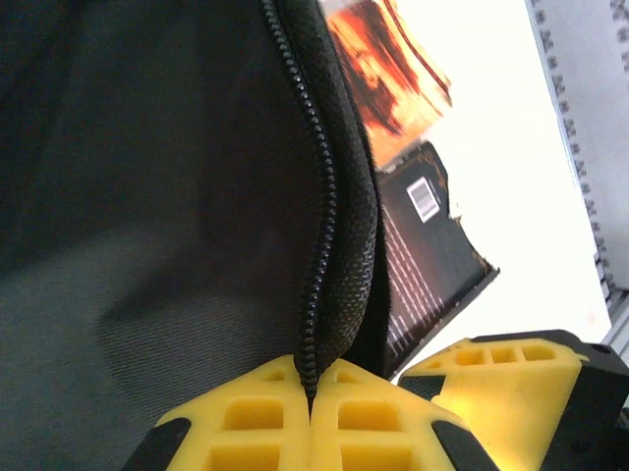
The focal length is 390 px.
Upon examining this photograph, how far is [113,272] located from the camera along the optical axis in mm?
200

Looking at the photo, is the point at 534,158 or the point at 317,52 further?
the point at 534,158

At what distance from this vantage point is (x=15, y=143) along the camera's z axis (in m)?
0.189

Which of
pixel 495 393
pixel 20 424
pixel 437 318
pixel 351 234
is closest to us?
pixel 351 234

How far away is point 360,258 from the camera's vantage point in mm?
83

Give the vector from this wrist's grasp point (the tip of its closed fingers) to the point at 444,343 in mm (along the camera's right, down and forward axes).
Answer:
(120, 59, 247)

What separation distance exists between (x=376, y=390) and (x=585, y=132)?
584 mm

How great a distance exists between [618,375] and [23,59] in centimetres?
28.5

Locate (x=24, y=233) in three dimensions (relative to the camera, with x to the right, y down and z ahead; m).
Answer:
(-0.140, -0.003, 0.189)

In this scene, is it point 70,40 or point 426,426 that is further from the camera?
point 70,40

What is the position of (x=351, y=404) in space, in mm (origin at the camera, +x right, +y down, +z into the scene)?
(8, 31, 71)

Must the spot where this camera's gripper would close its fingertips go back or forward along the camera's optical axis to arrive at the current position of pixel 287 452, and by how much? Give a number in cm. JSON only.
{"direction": "back", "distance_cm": 3.8}

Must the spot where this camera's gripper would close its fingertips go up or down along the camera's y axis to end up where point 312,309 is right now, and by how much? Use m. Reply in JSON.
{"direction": "up", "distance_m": 0.019}

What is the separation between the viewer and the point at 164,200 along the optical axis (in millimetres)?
208

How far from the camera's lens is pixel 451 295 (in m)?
0.321

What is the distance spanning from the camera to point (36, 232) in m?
0.191

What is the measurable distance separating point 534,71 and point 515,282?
0.232 m

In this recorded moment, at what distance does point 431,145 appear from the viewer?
12.79 inches

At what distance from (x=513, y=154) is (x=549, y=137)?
0.246 feet

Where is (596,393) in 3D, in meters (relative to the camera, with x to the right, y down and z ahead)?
(0.097, 0.052, 0.128)

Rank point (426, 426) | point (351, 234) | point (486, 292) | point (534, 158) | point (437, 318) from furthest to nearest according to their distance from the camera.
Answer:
point (534, 158)
point (486, 292)
point (437, 318)
point (351, 234)
point (426, 426)

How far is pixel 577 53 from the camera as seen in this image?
1.555 ft

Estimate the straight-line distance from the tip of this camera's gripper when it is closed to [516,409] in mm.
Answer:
90

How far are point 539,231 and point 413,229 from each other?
20.2 cm

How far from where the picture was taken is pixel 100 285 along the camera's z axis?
0.653ft

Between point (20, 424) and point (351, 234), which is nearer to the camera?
point (351, 234)

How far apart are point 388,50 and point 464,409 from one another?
0.247 meters
